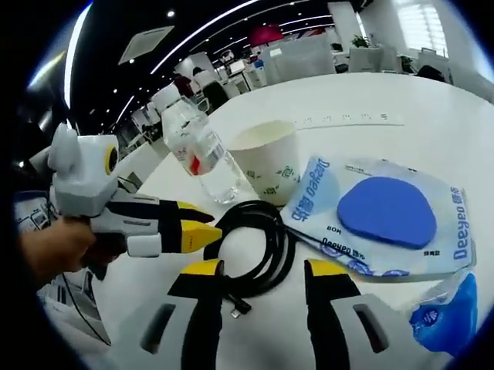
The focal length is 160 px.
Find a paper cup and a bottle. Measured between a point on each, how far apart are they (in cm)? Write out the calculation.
Paper cup: pixel (263, 149), depth ≈ 15.6 cm
Bottle: pixel (189, 138), depth ≈ 18.1 cm
Difference across the image ≈ 9.4 cm
Depth difference = 18.1 − 15.6 = 2.5 cm
Distance = √(difference across the image² + depth difference²) = √(9.4² + 2.5²) = 9.7 cm
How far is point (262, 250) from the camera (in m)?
0.177
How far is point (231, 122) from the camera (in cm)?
54.4
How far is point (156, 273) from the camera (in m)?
0.200
